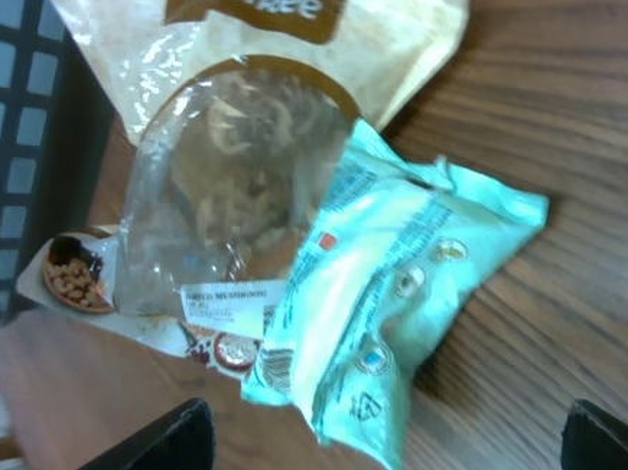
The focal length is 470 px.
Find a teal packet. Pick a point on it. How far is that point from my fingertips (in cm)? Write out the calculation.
Where the fingertips would meet: at (384, 424), depth ~ 9.5 cm
Teal packet: at (420, 227), depth ~ 15.4 cm
Ahead = object depth - fingertip depth = 15.4 - 9.5 = 5.9 cm
Right of the fingertips ~ 1.2 cm
Down from the fingertips ~ -4.3 cm
Straight-line distance = sqrt(ahead**2 + right**2 + down**2) = sqrt(5.9**2 + 1.2**2 + (-4.3)**2) = 7.4 cm
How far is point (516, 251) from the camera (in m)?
0.172
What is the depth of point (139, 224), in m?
0.188
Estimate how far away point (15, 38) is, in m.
0.283
